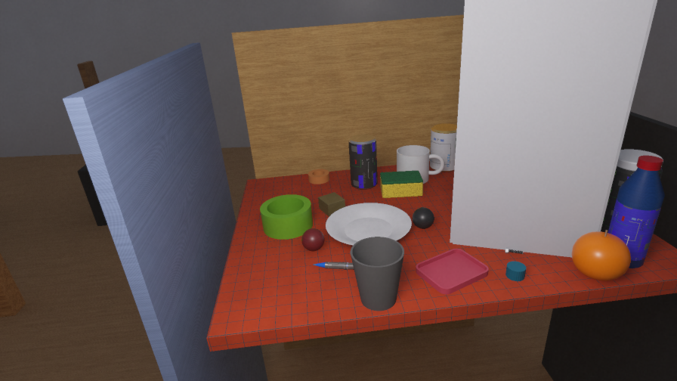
1. depth from camera for the cup located at x=378, y=278
Tell me briefly.
About 0.572 m from the camera.
2. Guess how far the surface at x=300, y=134 is from the lens. Tell me briefly.
1.301 m, roughly.
3. The mug located at x=417, y=161 is how far from the camera? Answer in a sentence.
The mug located at x=417, y=161 sits about 0.968 m away.
